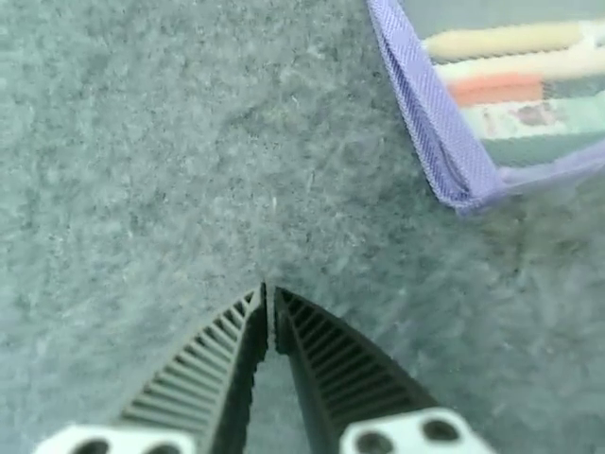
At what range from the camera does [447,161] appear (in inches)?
6.07

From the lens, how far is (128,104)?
17.3 centimetres

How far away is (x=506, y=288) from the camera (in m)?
0.157

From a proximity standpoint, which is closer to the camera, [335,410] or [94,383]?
[335,410]

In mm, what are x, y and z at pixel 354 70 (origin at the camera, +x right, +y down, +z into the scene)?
(22, -66, 180)

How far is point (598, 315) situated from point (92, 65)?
22.0cm

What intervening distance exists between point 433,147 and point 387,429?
0.378 feet

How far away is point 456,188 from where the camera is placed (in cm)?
15.3

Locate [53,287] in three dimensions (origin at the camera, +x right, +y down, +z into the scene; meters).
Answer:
(-0.088, 0.021, 0.153)

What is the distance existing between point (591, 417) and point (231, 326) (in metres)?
0.130

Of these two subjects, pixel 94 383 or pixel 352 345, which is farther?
pixel 94 383

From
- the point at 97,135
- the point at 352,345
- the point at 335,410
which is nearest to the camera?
the point at 335,410

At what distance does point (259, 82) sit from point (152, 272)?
8.8 centimetres

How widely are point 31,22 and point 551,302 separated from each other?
23.9cm

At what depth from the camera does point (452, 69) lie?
0.179m

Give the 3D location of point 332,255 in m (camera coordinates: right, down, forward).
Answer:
(0.012, 0.011, 0.159)

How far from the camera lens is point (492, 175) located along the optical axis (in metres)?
0.135

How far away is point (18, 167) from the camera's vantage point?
16.5 cm

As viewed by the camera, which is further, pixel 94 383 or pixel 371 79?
pixel 371 79

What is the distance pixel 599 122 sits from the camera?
0.176 m

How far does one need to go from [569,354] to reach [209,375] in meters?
0.130

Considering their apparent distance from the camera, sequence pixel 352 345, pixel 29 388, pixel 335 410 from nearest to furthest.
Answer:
pixel 335 410
pixel 352 345
pixel 29 388

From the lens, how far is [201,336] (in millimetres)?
104
